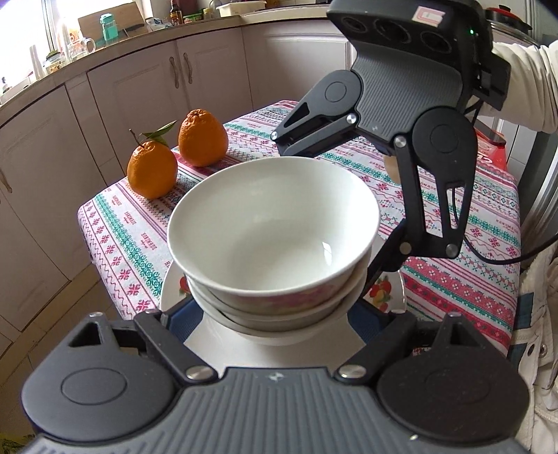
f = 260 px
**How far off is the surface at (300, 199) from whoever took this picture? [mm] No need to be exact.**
171

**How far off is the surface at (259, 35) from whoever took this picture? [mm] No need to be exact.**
939

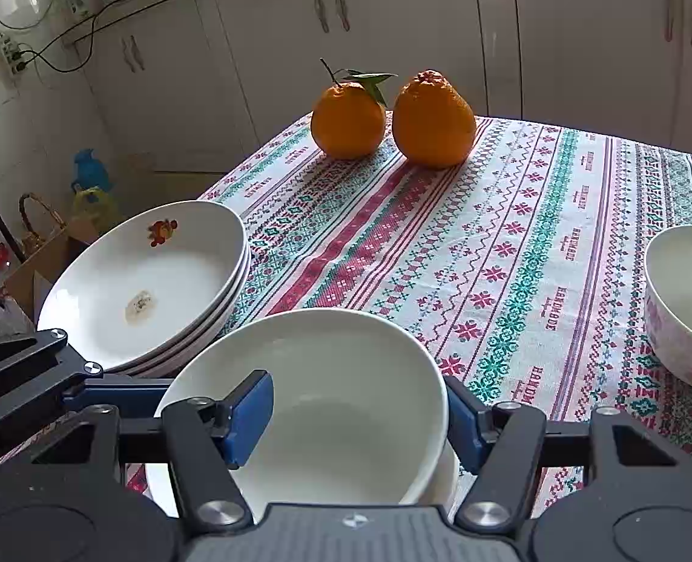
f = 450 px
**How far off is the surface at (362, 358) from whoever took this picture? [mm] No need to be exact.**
163

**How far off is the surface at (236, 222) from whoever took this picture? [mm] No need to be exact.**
329

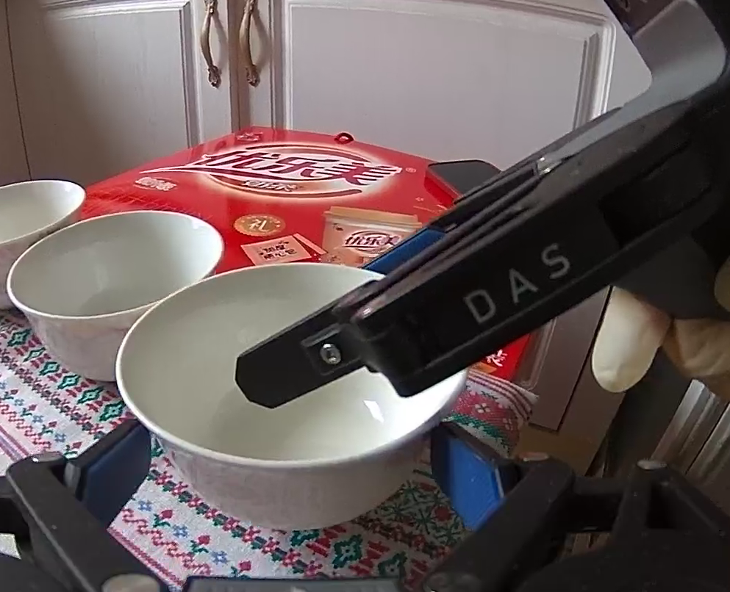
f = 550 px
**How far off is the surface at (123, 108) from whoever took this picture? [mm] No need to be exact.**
875

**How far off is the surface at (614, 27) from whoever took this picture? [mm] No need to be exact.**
528

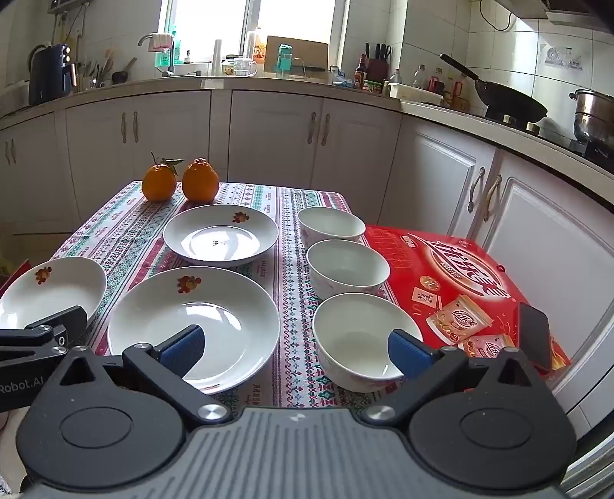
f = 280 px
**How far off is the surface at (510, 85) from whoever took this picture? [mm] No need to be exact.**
882

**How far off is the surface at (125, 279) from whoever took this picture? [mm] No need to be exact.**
350

